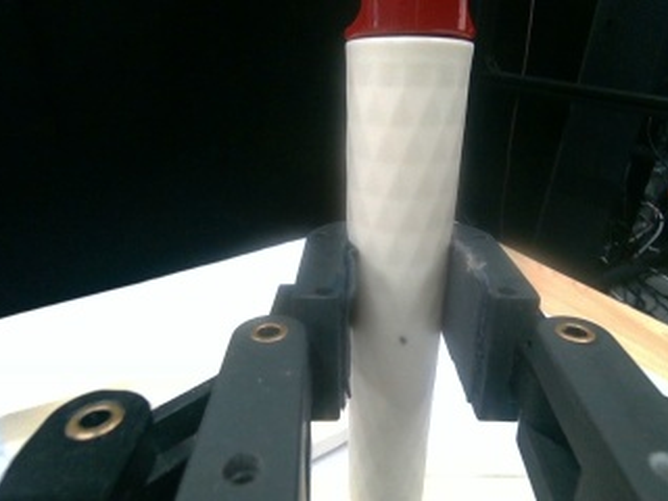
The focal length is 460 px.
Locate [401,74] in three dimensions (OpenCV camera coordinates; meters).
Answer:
(0.012, -0.031, 0.079)

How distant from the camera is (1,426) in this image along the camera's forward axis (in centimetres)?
25.9

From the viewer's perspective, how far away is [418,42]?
0.077 meters

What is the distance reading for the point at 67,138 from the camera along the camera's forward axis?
0.898 metres

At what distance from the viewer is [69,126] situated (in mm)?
892

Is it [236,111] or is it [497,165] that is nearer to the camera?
[236,111]

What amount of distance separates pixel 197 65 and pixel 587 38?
94.8 centimetres

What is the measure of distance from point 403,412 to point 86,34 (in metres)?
0.980

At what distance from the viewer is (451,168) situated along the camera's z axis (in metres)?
0.088

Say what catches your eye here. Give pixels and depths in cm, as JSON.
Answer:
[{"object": "red-capped handle", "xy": [403, 188], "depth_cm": 8.6}]

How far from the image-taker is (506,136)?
1.266 m

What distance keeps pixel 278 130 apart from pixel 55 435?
3.628 ft

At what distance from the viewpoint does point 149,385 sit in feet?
0.963

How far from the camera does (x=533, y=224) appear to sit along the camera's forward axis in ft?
4.392

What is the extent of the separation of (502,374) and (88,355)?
1.066 feet

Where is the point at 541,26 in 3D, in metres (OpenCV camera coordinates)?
(0.537, -0.580, 1.136)

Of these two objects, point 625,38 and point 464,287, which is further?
point 625,38

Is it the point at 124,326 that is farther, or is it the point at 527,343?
the point at 124,326
